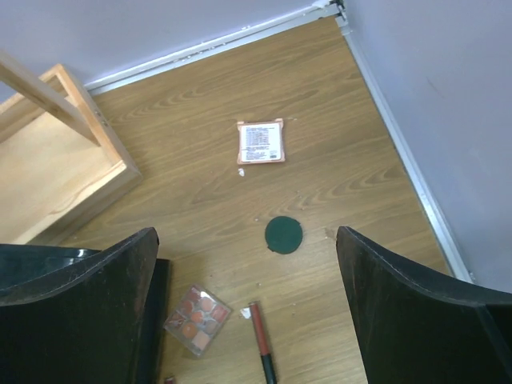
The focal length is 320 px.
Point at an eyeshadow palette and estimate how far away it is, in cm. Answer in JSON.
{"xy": [200, 316], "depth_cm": 41.8}
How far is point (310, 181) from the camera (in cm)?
45.6
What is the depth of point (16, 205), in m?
0.503
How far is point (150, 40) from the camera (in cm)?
51.9
